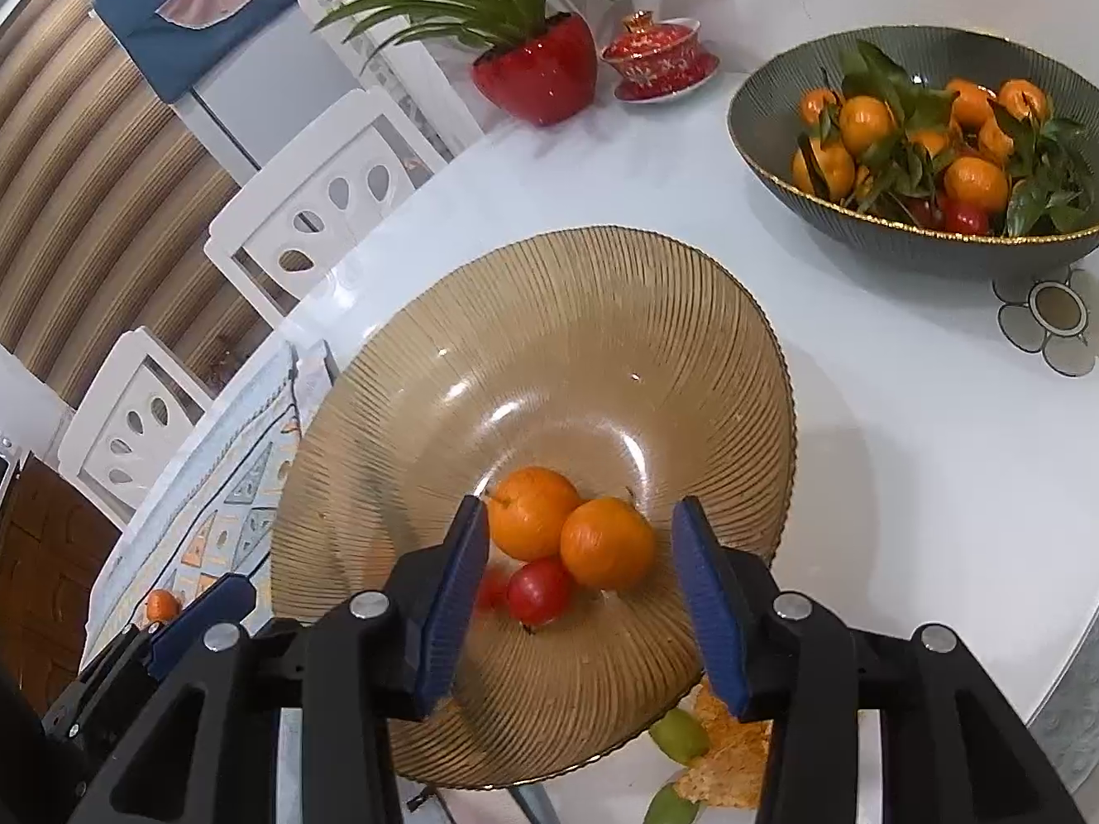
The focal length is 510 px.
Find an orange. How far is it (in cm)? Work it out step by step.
Location: (605, 537)
Endpoints: (561, 543), (655, 543)
Apparent size = 655 - 561 = 94 px
Real size: about 3.8 cm
Depth = focal length * real size / apparent size = 510 * 3.8 / 94 = 20.6 cm
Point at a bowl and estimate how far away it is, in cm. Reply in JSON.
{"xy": [609, 357], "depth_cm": 27.2}
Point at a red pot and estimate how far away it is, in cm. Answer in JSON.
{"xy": [541, 81], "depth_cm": 50.1}
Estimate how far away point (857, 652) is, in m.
0.07
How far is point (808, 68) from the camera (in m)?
0.29
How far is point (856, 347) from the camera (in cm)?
23.3
